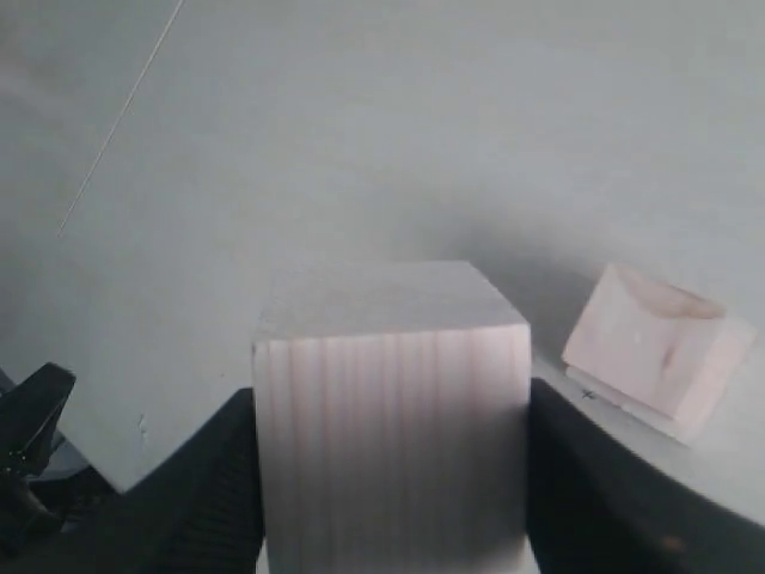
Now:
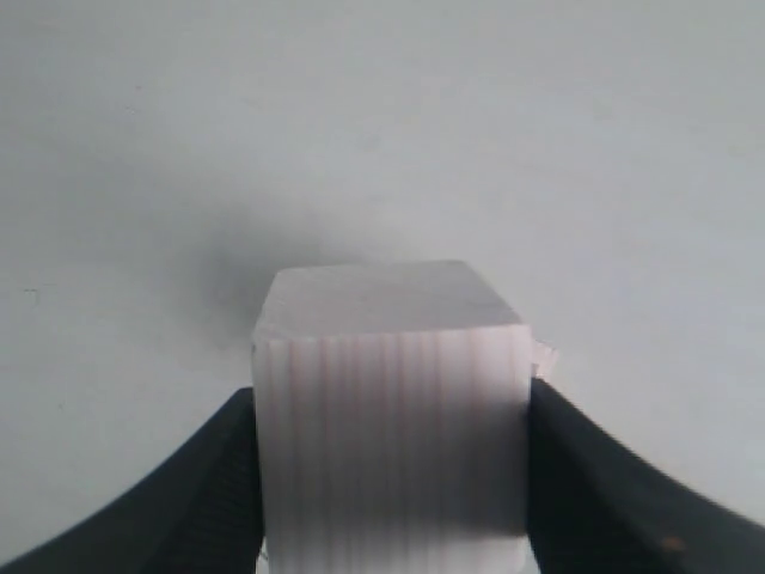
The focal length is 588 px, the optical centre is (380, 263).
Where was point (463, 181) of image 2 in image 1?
[685, 204]
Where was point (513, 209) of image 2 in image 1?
[731, 230]
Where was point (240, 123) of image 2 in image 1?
[499, 156]
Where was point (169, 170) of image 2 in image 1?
[441, 188]
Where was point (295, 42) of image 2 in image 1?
[549, 96]
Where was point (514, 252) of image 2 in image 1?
[729, 266]
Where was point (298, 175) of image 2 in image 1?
[540, 195]
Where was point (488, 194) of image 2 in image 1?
[708, 216]
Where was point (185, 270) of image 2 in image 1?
[444, 261]
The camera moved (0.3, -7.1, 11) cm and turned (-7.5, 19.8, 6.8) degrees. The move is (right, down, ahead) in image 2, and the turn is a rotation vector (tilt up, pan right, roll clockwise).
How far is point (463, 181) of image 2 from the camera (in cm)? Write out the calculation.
In image 1: (685, 204)
Lens distortion: small
With the camera's turn undone = (685, 204) rotated by (7.5, -19.8, -6.8) degrees = (450, 113)
Parallax in y = 113 - 181 = -68 px
Pixels from centre = 113 - 263 = -150 px
Depth = (focal length * move down - pixels from centre * move ahead) / parallax = (588 * (-7.1) - (-150) * 11) / (-68) = (-4174.8 - (-1650)) / (-68) = -2524.8 / (-68) = 37.1 cm
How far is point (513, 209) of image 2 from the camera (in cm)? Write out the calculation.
In image 1: (731, 230)
Lens distortion: small
With the camera's turn undone = (731, 230) rotated by (7.5, -19.8, -6.8) degrees = (489, 134)
Parallax in y = 134 - 209 = -75 px
Pixels from centre = 134 - 263 = -129 px
Depth = (focal length * move down - pixels from centre * move ahead) / parallax = (588 * (-7.1) - (-129) * 11) / (-75) = (-4174.8 - (-1419)) / (-75) = -2755.8 / (-75) = 36.7 cm
